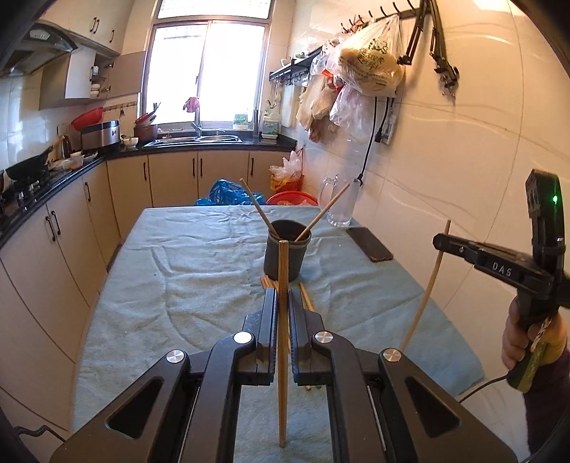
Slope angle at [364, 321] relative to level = 0°
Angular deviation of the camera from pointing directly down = 61°
